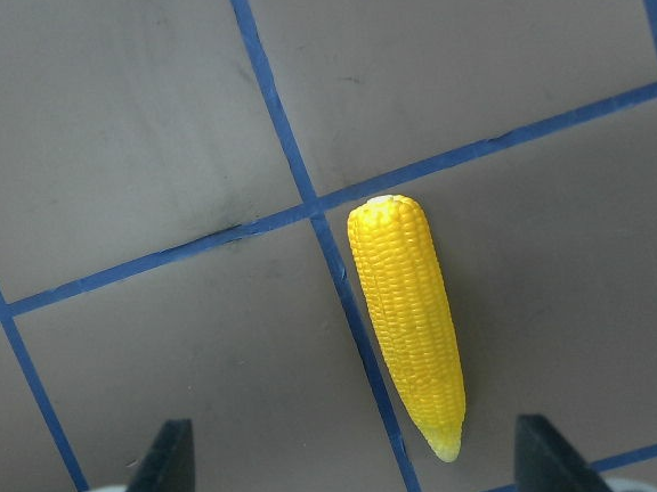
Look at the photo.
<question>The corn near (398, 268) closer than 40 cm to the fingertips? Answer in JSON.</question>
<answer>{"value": true}</answer>
